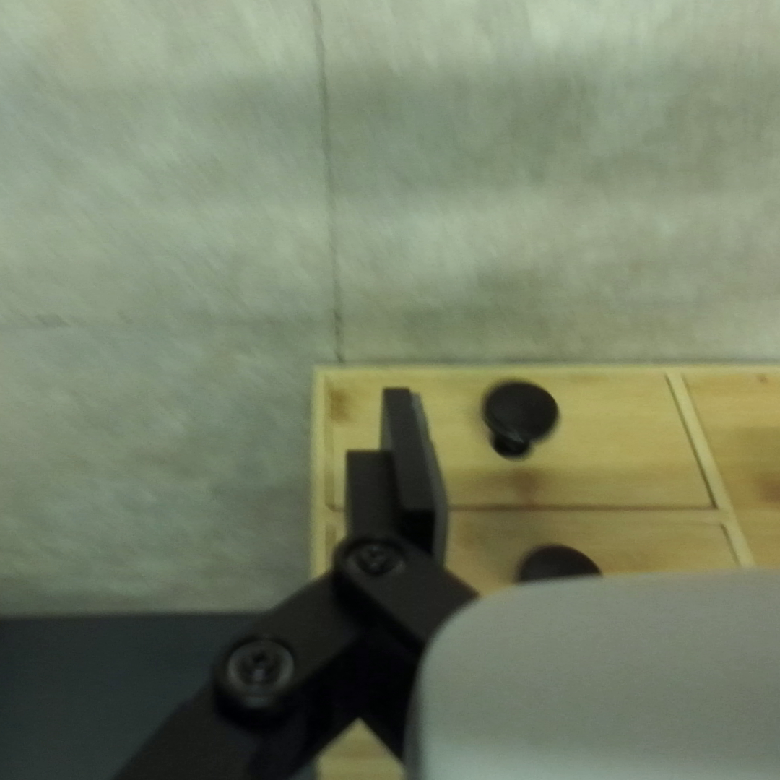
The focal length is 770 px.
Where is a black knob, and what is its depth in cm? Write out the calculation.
Position in the image: (519, 410)
Opposite edges: (492, 438), (543, 389)
Apparent size = √((543 − 492)² + (438 − 389)²) = 71 px
Real size ≈ 3.1 cm
Depth = focal length × real size / apparent size = 770 × 3.1 / 71 = 33.6 cm
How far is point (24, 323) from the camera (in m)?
0.344
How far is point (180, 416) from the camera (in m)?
0.394
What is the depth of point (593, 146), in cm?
27.3
